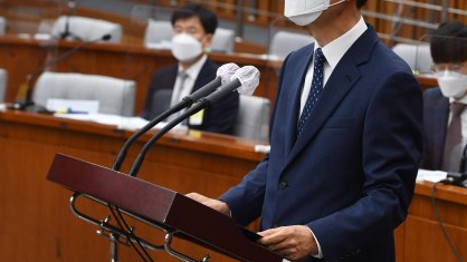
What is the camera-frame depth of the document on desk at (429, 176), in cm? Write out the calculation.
Opposite edges: (416, 175), (446, 176)
Real size across the line of sight ≈ 10.0 cm
Apparent size = √((446 - 416)² + (176 - 175)²) = 30 px
Focal length ≈ 2260 px
Depth = focal length × real size / apparent size = 2260 × 10.0 / 30 = 753.3 cm
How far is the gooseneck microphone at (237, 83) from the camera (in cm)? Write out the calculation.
Opposite edges: (129, 170), (258, 71)
Real size across the line of sight ≈ 31.9 cm
Apparent size = √((258 - 129)² + (170 - 71)²) = 163 px
Depth = focal length × real size / apparent size = 2260 × 31.9 / 163 = 442.3 cm
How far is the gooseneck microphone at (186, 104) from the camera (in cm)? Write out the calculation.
Opposite edges: (113, 170), (222, 76)
Real size across the line of sight ≈ 28.5 cm
Apparent size = √((222 - 113)² + (170 - 76)²) = 144 px
Depth = focal length × real size / apparent size = 2260 × 28.5 / 144 = 447.3 cm
